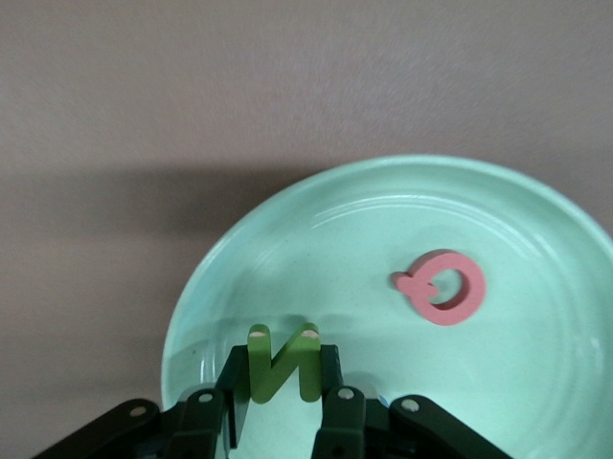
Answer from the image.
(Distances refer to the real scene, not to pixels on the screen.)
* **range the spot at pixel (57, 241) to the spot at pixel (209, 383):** 3.7 inches.
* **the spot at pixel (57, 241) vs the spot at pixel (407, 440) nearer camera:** The spot at pixel (407, 440).
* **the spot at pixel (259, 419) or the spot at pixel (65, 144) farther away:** The spot at pixel (259, 419).
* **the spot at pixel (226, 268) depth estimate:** 5.8 inches.
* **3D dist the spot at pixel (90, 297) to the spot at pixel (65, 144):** 2.7 inches.
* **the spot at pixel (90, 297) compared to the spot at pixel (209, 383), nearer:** The spot at pixel (209, 383).
